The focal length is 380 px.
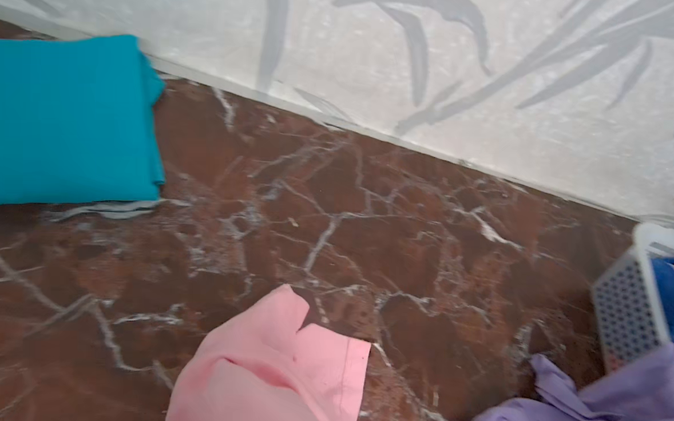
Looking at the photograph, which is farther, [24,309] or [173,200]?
[173,200]

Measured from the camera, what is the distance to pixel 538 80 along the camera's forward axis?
0.519 metres

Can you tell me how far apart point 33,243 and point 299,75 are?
0.351m

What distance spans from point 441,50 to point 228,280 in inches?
14.17

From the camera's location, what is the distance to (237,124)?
1.599ft

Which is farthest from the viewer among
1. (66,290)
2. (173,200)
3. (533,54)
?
(533,54)

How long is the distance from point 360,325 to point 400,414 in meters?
0.093

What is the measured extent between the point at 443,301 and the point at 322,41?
1.080ft

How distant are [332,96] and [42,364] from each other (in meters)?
0.433

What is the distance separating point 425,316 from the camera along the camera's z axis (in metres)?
0.440

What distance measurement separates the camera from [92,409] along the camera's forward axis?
0.959 ft

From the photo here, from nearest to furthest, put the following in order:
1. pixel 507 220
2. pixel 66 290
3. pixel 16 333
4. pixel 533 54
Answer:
pixel 16 333 < pixel 66 290 < pixel 533 54 < pixel 507 220

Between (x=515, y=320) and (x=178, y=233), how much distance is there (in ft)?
1.357

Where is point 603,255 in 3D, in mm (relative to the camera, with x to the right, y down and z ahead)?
(412, 69, 598)

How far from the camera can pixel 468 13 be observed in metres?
0.462

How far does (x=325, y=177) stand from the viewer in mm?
492

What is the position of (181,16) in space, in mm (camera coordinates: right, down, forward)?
(-185, -210, 482)

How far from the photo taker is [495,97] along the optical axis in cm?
54.2

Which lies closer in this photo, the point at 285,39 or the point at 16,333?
the point at 16,333

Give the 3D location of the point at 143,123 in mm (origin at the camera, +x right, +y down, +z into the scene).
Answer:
(-204, -83, 415)

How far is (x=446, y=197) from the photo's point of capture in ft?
1.789

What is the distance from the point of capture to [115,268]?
35.4 centimetres

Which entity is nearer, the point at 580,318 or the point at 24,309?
the point at 24,309
